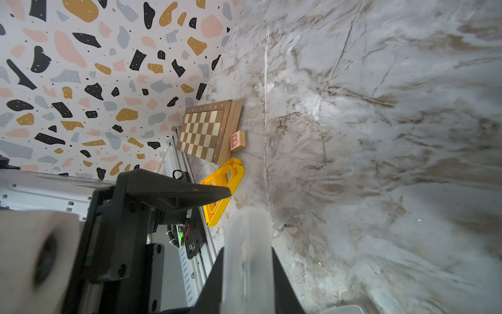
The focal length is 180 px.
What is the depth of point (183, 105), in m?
0.602
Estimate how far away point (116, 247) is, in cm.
10.7
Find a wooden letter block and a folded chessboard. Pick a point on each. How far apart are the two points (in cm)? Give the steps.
Wooden letter block: pixel (238, 140), depth ~ 32.6 cm
Folded chessboard: pixel (206, 130), depth ~ 39.7 cm
Offset in the image plane ~ 8.0 cm
Depth offset = 39.7 - 32.6 = 7.1 cm
Straight-line distance = sqrt(offset in the image plane**2 + depth offset**2) = sqrt(8.0**2 + 7.1**2) = 10.7 cm
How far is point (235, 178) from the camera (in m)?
0.313
